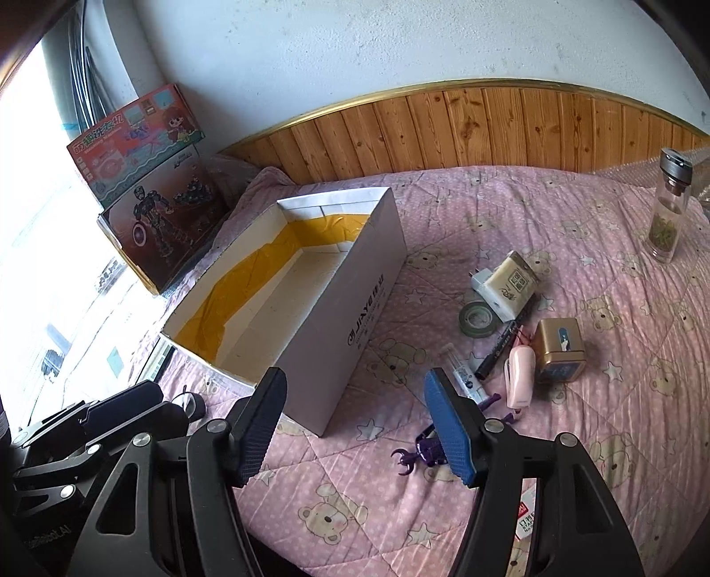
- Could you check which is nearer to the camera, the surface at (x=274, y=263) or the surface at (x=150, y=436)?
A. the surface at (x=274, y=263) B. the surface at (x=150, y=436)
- B
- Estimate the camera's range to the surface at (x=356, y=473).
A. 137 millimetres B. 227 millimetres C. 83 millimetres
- B
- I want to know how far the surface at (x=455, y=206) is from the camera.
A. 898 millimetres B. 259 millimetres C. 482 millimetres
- C
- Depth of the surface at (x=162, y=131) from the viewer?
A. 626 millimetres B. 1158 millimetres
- A
